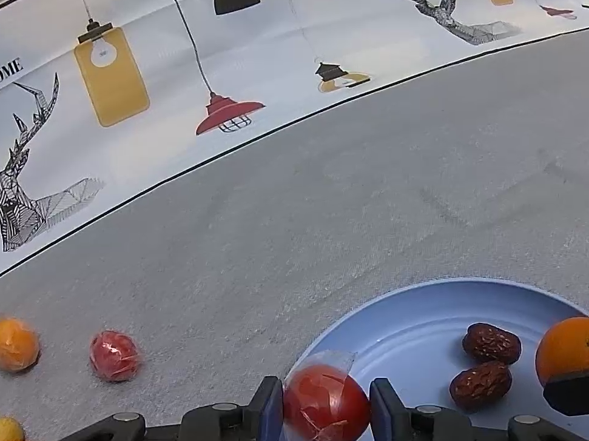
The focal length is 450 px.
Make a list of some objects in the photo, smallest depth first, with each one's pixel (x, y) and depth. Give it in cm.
1. dried red date: [480, 387]; 20.9 cm
2. dried red date: [482, 341]; 22.5 cm

